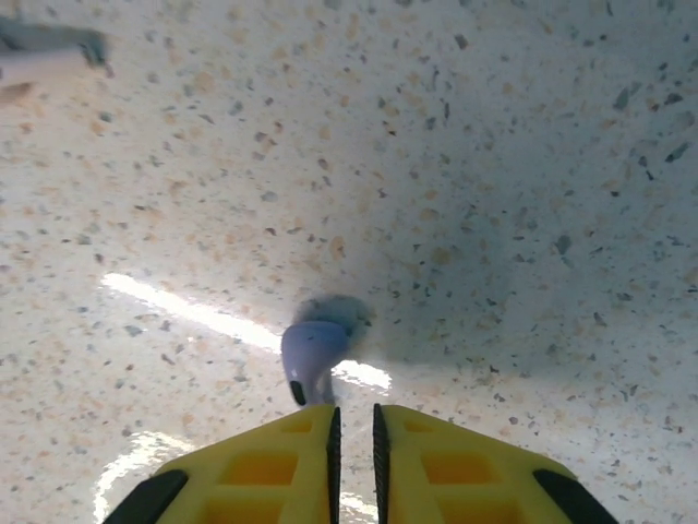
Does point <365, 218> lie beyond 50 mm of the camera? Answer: Yes
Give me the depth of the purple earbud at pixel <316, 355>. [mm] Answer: 102 mm
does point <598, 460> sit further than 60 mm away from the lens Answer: Yes
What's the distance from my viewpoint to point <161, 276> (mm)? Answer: 109 mm
